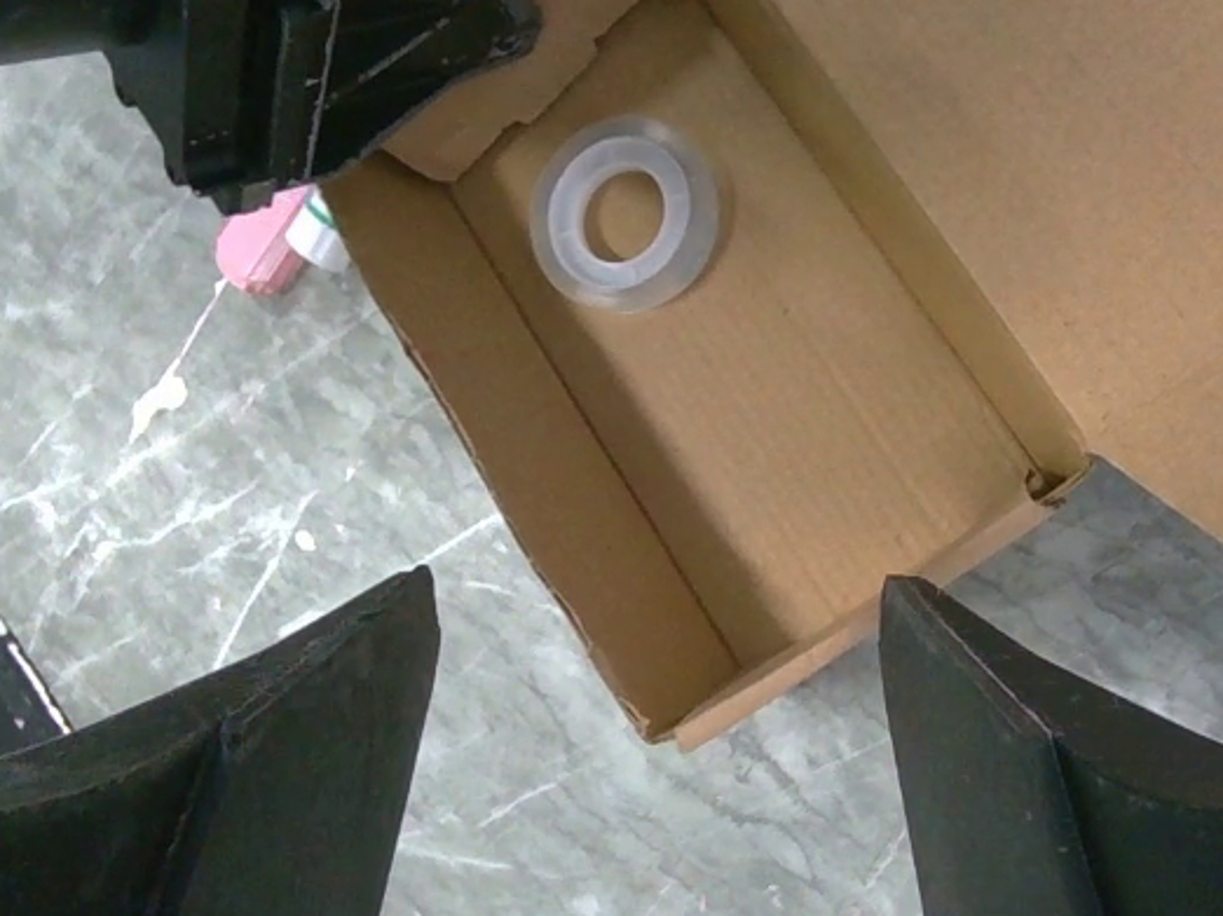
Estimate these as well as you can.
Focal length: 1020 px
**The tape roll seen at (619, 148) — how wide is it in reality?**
Roughly 2.1 inches

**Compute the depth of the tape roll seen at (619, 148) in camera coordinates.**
Roughly 10.6 inches

